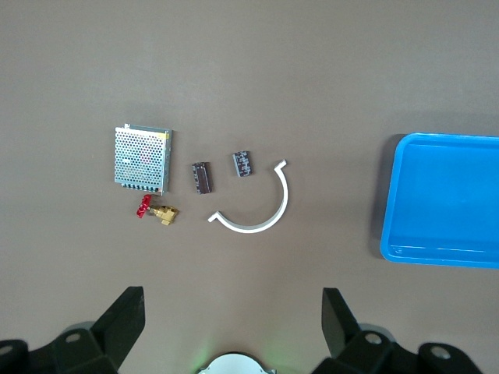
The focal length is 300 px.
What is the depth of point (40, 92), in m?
0.60
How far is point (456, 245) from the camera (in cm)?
63.6
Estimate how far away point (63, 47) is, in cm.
58.1
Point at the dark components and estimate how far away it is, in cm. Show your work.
Pixel: (245, 164)
Edges: (240, 151), (244, 176)
Apparent size = √((244 - 240)² + (176 - 151)²) = 25 px
Real size ≈ 5.0 cm
Distance from the camera = focal length · real size / apparent size = 300 · 5.0 / 25 = 60.0 cm
